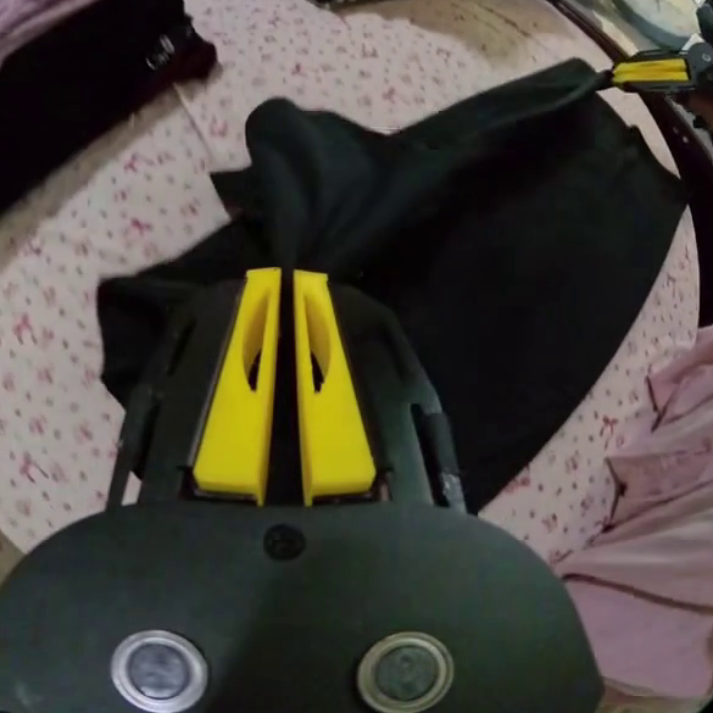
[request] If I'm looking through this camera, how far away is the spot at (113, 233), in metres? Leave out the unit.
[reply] 0.249
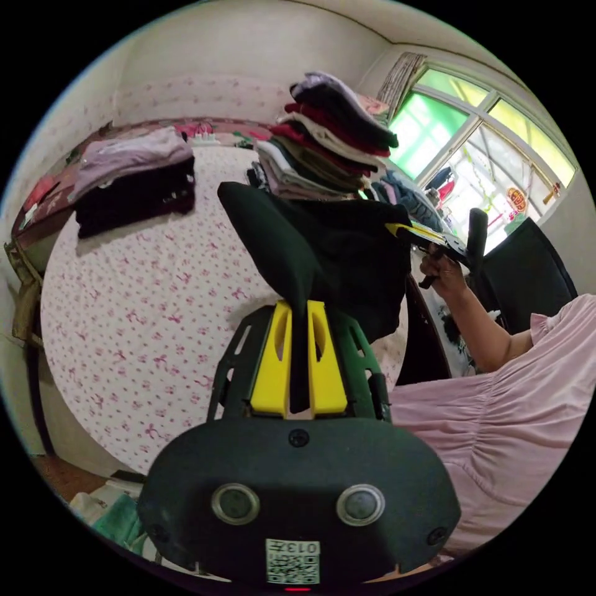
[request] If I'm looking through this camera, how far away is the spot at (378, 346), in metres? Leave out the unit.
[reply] 0.458
